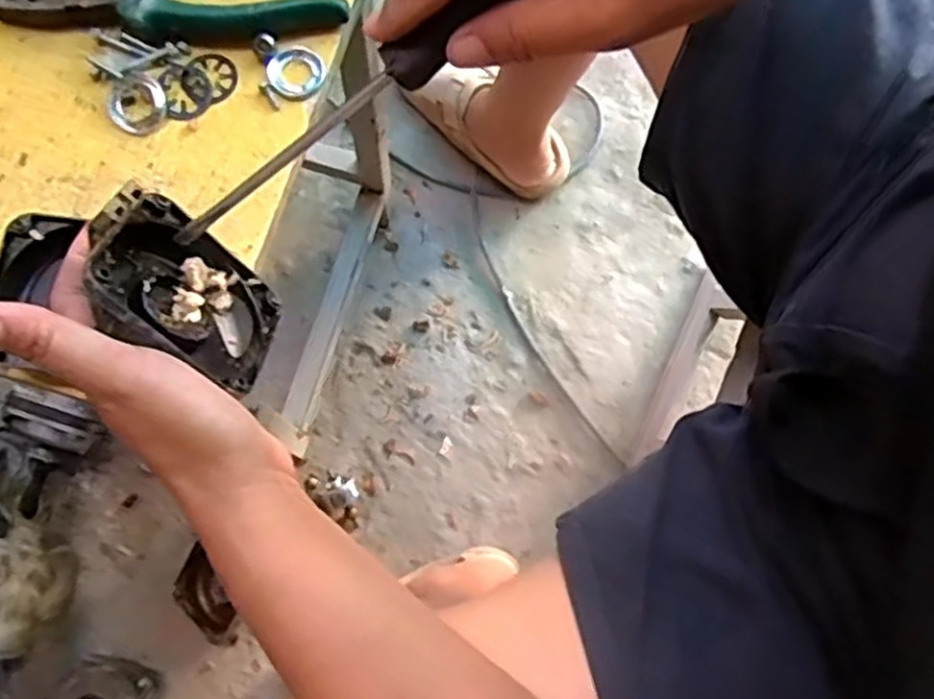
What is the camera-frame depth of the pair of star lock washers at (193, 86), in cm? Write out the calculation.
Edges: (165, 97), (238, 77)
True span across the line of sight ≈ 4.4 cm
Span in pixels = √((238 - 165)² + (97 - 77)²) = 76 px
Focal length ≈ 770 px
Distance from the camera = focal length × true span / span in pixels = 770 × 4.4 / 76 = 44.6 cm
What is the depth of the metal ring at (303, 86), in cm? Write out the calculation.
Edges: (265, 72), (326, 72)
True span across the line of sight ≈ 3.6 cm
Span in pixels = 326 - 265 = 61 px
Distance from the camera = focal length × true span / span in pixels = 770 × 3.6 / 61 = 45.4 cm
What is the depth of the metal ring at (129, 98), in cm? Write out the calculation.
Edges: (137, 72), (137, 136)
True span across the line of sight ≈ 3.6 cm
Span in pixels = 136 - 72 = 64 px
Distance from the camera = focal length × true span / span in pixels = 770 × 3.6 / 64 = 43.3 cm
